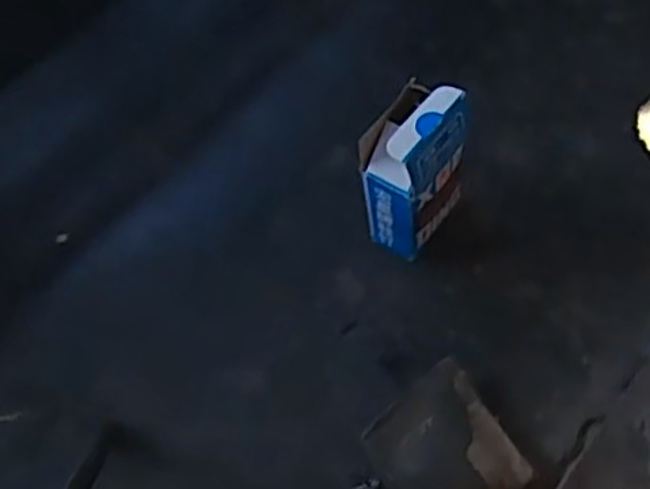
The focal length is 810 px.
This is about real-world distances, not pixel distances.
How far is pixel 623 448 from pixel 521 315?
127 mm

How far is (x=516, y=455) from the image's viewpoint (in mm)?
584

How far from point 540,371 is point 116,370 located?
338mm

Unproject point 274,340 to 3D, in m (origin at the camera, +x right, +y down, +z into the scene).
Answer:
(-0.041, 0.078, 0.658)

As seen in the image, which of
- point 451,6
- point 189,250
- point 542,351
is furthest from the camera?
point 451,6

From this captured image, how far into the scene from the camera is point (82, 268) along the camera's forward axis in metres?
0.704

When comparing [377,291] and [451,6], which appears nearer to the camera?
[377,291]

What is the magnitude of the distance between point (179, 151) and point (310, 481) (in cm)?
33.2

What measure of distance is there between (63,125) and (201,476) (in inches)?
14.51

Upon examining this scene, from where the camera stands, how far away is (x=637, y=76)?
2.431ft

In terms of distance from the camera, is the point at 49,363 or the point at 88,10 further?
the point at 88,10

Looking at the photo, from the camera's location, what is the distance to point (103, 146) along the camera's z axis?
0.773m

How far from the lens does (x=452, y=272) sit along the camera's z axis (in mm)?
671

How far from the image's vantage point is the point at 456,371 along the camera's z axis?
1.985 ft

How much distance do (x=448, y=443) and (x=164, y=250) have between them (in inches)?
11.66

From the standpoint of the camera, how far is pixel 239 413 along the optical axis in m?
0.638

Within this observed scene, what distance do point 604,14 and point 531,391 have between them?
388 mm

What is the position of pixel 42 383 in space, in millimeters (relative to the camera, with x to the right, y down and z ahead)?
(-226, 111, 656)

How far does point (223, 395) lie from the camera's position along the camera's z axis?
0.645 m

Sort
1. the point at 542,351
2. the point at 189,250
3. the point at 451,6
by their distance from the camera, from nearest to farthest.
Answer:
the point at 542,351, the point at 189,250, the point at 451,6

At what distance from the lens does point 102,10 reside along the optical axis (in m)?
0.844

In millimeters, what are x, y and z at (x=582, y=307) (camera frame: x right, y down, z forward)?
(210, 51, 649)

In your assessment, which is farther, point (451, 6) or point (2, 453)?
point (451, 6)
